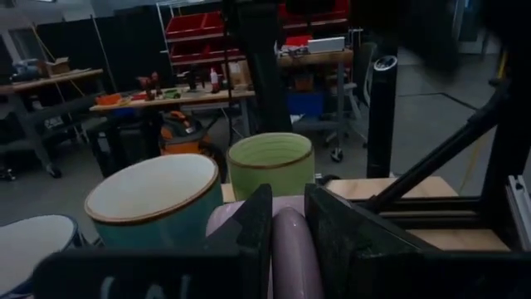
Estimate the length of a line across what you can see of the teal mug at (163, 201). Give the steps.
Actual size: about 8.7 cm
Edges: (86, 213), (222, 193)
Size in the image = sqrt((222 - 86)^2 + (213 - 193)^2) = 137 px
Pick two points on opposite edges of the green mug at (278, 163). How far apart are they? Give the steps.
Actual size: about 8.1 cm
Edges: (229, 168), (314, 160)
Size in the image = sqrt((314 - 229)^2 + (168 - 160)^2) = 85 px
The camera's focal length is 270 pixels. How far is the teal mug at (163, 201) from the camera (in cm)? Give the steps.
Depth = focal length * actual size / size in the image = 270 * 8.7 / 137 = 17.1 cm
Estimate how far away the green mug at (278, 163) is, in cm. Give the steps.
Depth = focal length * actual size / size in the image = 270 * 8.1 / 85 = 25.7 cm
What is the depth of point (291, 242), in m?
0.082
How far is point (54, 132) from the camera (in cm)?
287.9
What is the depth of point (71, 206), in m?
2.045
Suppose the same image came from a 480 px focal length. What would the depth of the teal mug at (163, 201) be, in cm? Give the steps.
Depth = focal length * actual size / size in the image = 480 * 8.7 / 137 = 30.5 cm
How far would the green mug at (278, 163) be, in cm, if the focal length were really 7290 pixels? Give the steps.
Depth = focal length * actual size / size in the image = 7290 * 8.1 / 85 = 694.7 cm
